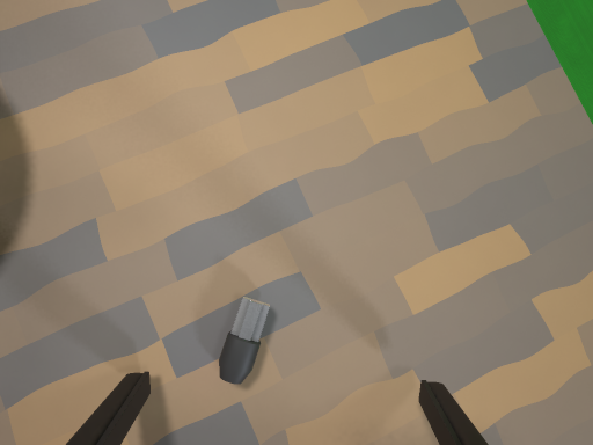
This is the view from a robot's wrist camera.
**Question:** Say how the jaws should travel, in their own frame, to arrive at the spot at pixel column 288, row 154.
**Answer:** 1 mm to the right, 90 mm up, 42 mm forward

**Question:** In the image seen by the wrist camera, must the arm shift upward or downward to aim at the plug?
**Answer:** Up

**Question:** I want to touch the spot at pixel column 193, row 107. How should I move, in my own frame?
**Answer:** 42 mm to the left, 111 mm up, 46 mm forward

**Question:** how far do the fingers have to go forward to get to the spot at pixel column 190, row 283
**Answer:** About 19 mm

**Question:** Which side would I find the plug on relative to my fingers, left or right?
**Answer:** Left

